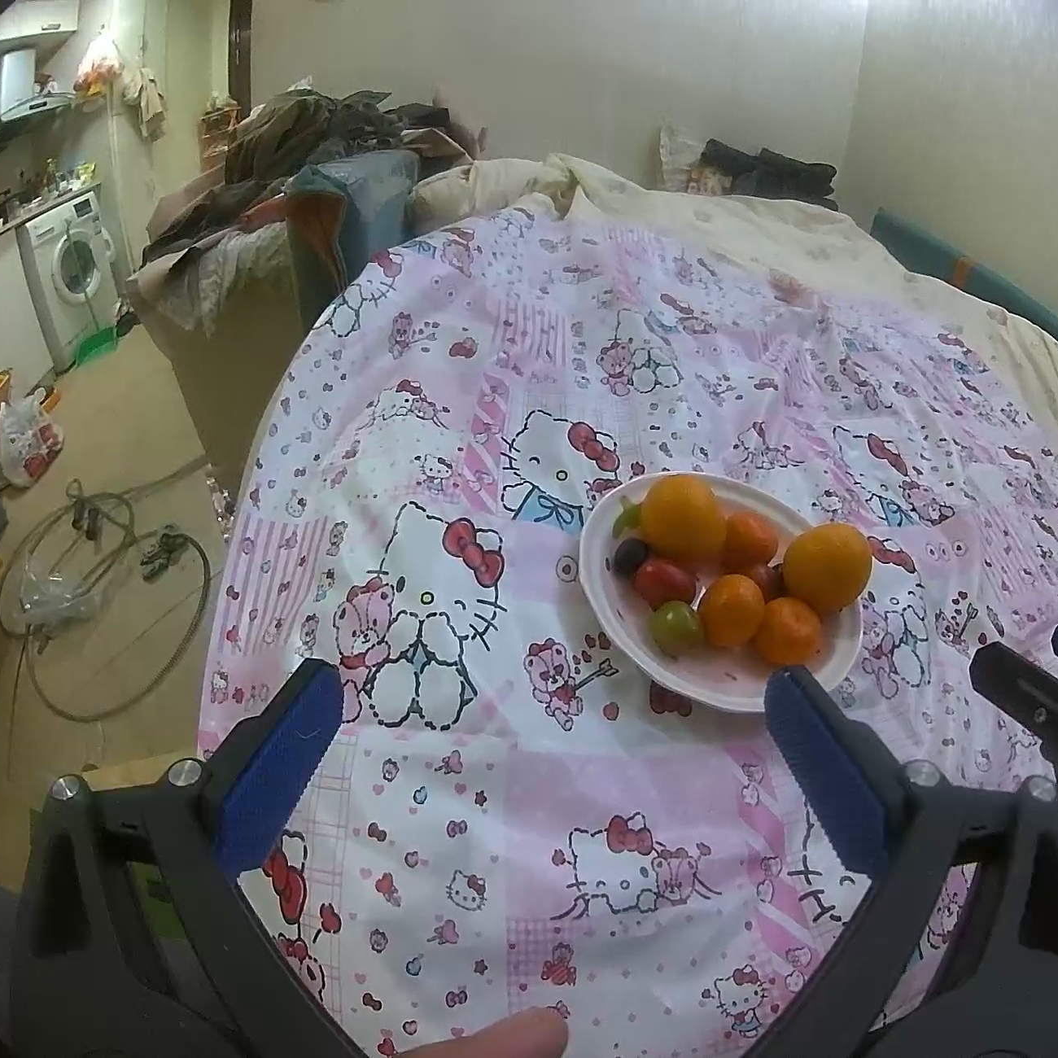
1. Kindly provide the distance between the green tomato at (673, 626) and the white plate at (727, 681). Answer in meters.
Approximately 0.048 meters.
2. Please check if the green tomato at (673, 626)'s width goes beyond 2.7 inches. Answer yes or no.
No
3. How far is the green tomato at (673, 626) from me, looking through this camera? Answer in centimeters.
Roughly 27.9 centimeters.
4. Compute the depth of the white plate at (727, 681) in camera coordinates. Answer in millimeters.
About 273 millimeters from the camera.
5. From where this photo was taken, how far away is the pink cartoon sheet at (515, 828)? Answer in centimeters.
It's about 19.8 centimeters away.
